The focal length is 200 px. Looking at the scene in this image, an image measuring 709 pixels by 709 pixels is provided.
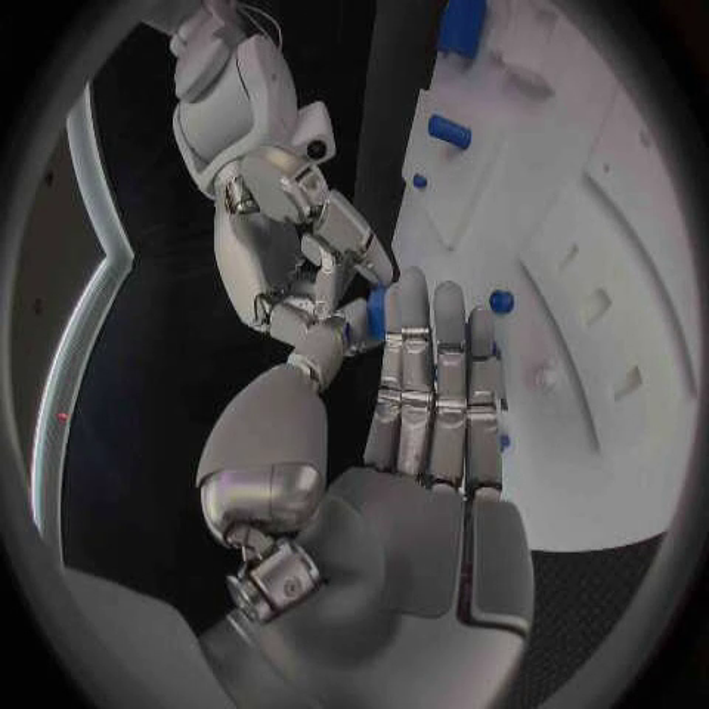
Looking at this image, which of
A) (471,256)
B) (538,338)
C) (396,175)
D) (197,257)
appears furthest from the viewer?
(197,257)

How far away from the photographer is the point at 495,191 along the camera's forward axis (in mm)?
120

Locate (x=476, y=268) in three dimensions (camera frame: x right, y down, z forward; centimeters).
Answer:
(10.9, -6.4, 16.1)

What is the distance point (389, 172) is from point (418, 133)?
0.533 feet

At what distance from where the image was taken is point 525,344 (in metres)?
0.117

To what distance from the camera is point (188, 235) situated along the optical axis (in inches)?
40.32

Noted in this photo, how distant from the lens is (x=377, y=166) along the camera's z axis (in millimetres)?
394

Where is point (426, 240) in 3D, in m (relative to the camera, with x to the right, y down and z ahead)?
(0.090, -0.121, 0.242)

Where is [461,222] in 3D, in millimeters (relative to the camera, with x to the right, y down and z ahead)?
(98, -100, 160)

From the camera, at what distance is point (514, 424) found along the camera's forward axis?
0.421 ft

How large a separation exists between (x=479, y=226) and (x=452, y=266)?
52mm

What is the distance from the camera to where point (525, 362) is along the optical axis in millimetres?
118

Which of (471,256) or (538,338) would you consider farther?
(471,256)

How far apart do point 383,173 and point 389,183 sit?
4.8 centimetres

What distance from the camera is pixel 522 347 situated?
0.394ft

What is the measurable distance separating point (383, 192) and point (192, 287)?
104.1 centimetres

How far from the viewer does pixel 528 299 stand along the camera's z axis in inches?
4.36

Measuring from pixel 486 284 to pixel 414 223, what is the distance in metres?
0.159

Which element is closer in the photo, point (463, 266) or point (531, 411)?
point (531, 411)

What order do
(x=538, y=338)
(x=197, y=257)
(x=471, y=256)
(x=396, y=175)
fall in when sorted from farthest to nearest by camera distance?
(x=197, y=257)
(x=396, y=175)
(x=471, y=256)
(x=538, y=338)

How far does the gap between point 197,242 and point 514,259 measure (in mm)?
1588

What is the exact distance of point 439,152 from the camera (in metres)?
0.161
